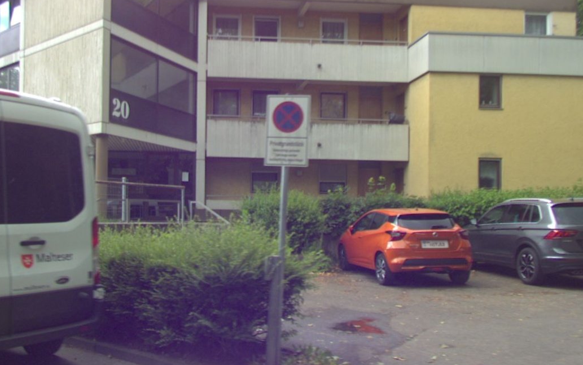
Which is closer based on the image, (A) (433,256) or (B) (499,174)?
(A) (433,256)

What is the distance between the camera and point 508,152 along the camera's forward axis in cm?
1968

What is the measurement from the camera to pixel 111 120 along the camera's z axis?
446 cm

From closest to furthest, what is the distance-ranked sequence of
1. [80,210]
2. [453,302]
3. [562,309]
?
[80,210] → [562,309] → [453,302]

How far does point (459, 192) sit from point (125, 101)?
15853 millimetres

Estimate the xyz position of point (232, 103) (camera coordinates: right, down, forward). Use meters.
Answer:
(-2.29, -2.90, 21.27)

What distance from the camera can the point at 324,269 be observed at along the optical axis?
5.62 meters

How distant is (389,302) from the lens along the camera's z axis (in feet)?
30.7

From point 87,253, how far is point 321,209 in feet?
32.8

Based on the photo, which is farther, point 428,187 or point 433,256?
point 428,187

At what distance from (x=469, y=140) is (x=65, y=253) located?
56.5 feet

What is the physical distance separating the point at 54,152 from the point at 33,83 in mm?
504

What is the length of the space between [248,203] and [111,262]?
9.89 m

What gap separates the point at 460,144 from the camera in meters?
19.4

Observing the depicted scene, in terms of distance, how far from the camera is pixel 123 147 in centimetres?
456

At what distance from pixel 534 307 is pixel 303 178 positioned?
1303 centimetres

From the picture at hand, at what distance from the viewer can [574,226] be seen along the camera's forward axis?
1094 cm

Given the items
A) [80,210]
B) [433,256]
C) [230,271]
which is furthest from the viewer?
[433,256]

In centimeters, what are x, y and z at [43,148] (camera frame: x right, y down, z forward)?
(-178, -24, 385)

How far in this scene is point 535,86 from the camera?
19986 mm

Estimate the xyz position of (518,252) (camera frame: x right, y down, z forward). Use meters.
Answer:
(4.44, 1.36, 11.79)

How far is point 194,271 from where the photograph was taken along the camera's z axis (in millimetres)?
4995
